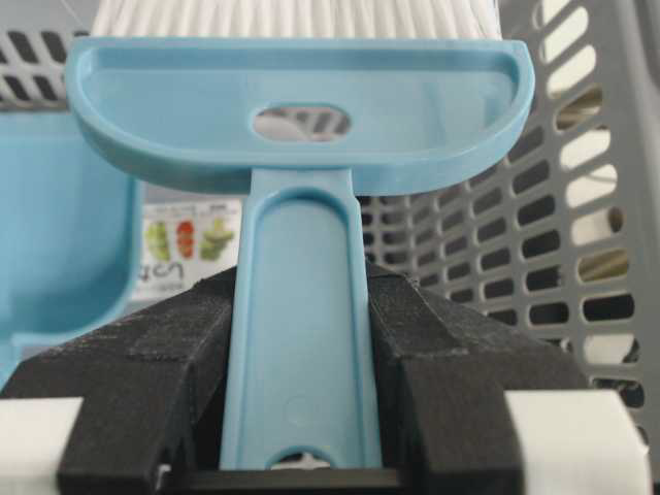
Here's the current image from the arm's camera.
Operator: Compared with point (116, 295), is point (626, 45) farther from the camera? (yes/no)
Robot: no
Operator: Compared with point (528, 264), is point (20, 126) farther from the camera? (yes/no)
Robot: yes
Operator: Compared with point (494, 285), is point (607, 66) farther from the camera? (yes/no)
Robot: no
Operator: How far is point (554, 136) from where the picture was taken in m? Digits only.
Robot: 0.282
Operator: Measure the straight-line distance from point (20, 126) to point (116, 295). (Unit: m) Digits only.
Robot: 0.118
